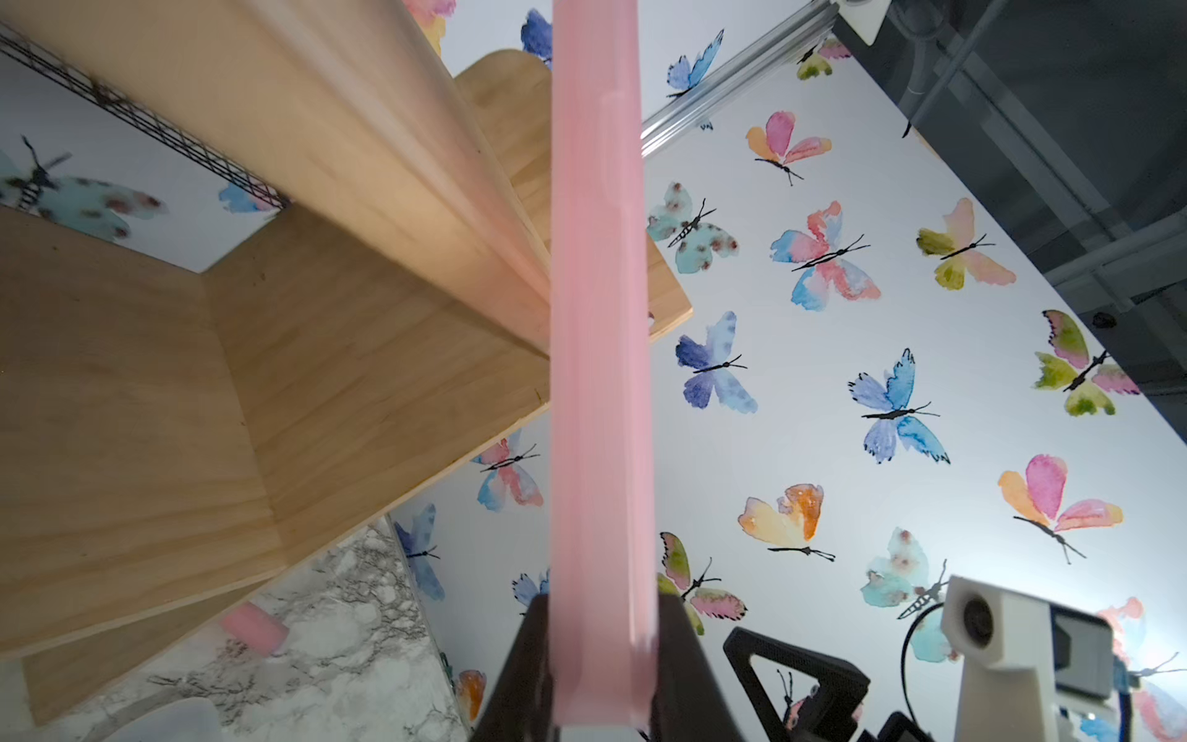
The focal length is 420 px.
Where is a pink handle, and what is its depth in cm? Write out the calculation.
Location: (603, 480)
Endpoints: (551, 363), (648, 363)
Span in the image = 648 − 551 = 97 px
Physical span ≈ 1.9 cm
Depth = focal length × physical span ÷ span in the image = 420 × 1.9 ÷ 97 = 8.2 cm
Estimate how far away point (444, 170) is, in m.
0.079
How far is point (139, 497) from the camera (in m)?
0.198
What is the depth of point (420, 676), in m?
0.555
